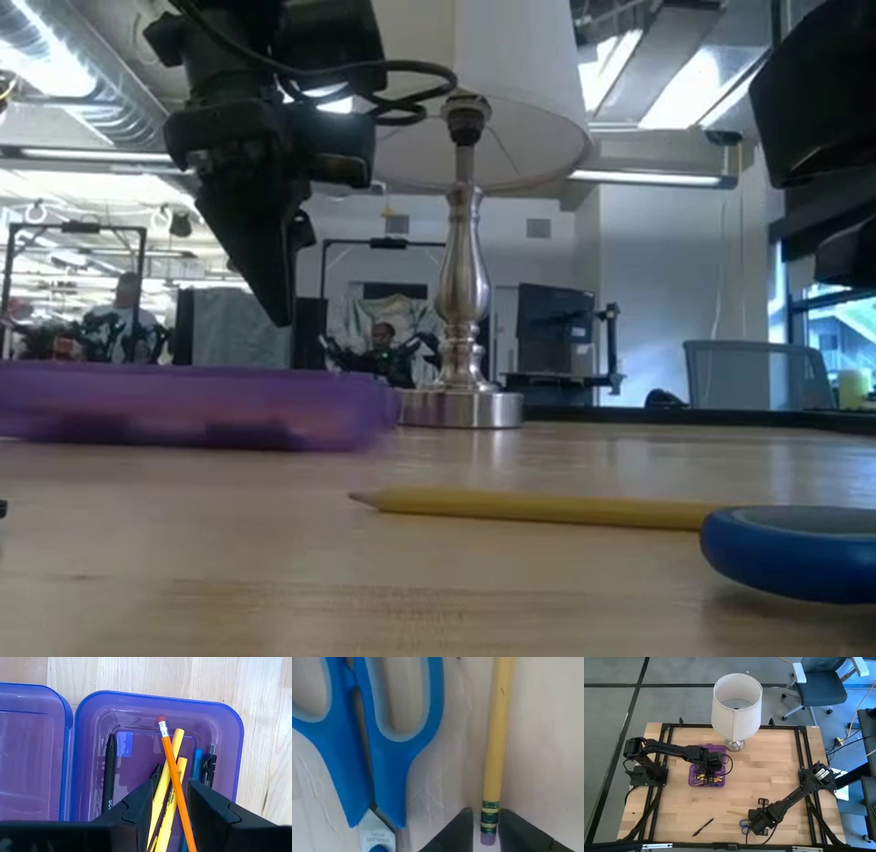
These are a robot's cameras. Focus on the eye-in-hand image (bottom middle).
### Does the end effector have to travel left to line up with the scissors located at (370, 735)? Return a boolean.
true

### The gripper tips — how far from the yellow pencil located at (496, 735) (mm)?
38 mm

